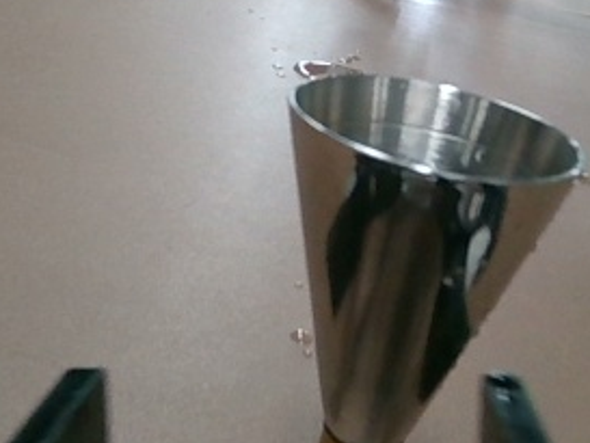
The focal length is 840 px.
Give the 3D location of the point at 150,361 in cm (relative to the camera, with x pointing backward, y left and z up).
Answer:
(-26.1, 4.3, -4.1)

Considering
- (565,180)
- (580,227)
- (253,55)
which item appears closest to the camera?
(565,180)

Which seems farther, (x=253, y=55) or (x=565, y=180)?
(x=253, y=55)

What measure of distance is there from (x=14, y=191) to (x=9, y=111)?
9.4 cm

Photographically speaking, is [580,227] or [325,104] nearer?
[325,104]

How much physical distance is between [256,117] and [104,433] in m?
0.341

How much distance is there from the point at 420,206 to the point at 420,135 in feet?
0.139

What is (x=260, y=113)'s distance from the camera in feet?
1.626

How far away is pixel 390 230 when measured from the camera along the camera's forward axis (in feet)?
0.406

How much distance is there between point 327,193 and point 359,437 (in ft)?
0.158

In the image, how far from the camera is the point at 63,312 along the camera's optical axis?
276 mm

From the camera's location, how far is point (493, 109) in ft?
0.519

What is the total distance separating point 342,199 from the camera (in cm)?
12.7

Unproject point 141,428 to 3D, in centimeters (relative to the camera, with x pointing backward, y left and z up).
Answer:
(-23.4, 4.0, -5.4)

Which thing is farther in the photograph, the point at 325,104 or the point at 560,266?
the point at 560,266

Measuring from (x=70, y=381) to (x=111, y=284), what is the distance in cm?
14.3

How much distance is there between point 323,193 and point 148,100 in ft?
1.193

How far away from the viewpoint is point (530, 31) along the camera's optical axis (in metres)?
0.973

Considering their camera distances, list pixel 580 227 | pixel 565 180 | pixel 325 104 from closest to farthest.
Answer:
pixel 565 180, pixel 325 104, pixel 580 227

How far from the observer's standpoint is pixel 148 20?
0.653 meters

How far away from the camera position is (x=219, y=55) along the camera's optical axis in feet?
1.958

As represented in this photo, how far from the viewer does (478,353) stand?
0.300 m

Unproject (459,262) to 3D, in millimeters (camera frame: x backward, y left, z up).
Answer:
(-126, -25, -6)
